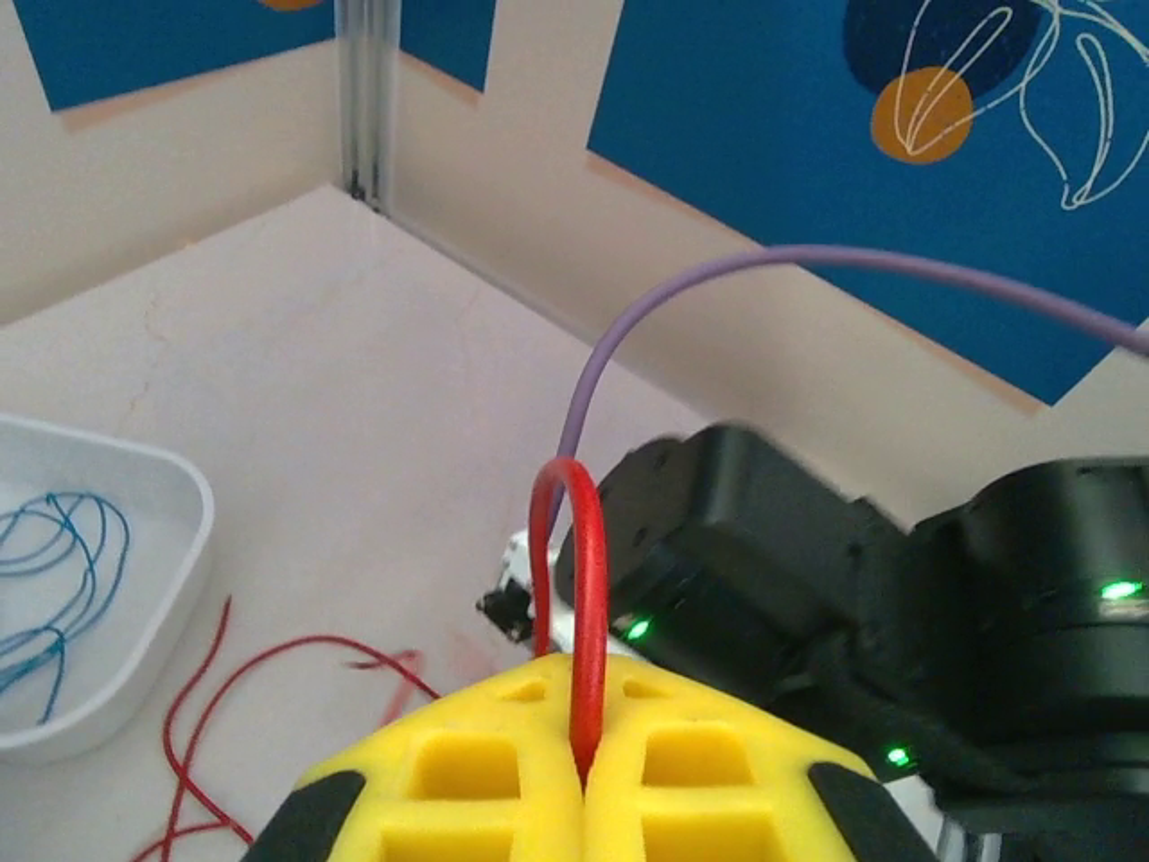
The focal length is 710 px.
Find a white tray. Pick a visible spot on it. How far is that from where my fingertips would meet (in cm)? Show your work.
Where the fingertips would meet: at (587, 692), depth ~ 9.4 cm
White tray: at (171, 593), depth ~ 34.7 cm
Ahead = object depth - fingertip depth = 34.7 - 9.4 = 25.3 cm
Right of the fingertips ~ -20.2 cm
Down from the fingertips ~ 4.6 cm
Total distance = sqrt(ahead**2 + right**2 + down**2) = sqrt(25.3**2 + (-20.2)**2 + 4.6**2) = 32.7 cm
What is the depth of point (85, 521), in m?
0.416
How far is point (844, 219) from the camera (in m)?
0.519
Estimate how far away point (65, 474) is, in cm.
40.4
